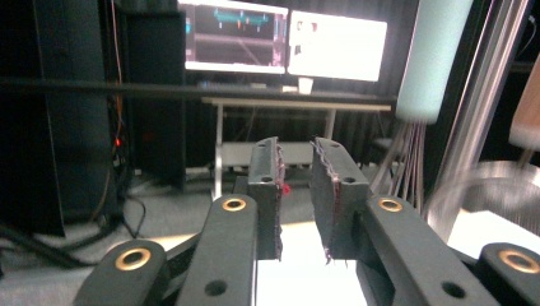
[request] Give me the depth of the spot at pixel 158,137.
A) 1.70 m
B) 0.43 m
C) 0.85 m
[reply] A
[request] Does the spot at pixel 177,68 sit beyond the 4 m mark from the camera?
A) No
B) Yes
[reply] A
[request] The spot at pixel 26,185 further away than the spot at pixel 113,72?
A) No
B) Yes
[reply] A
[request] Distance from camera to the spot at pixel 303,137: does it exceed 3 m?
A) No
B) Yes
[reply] A
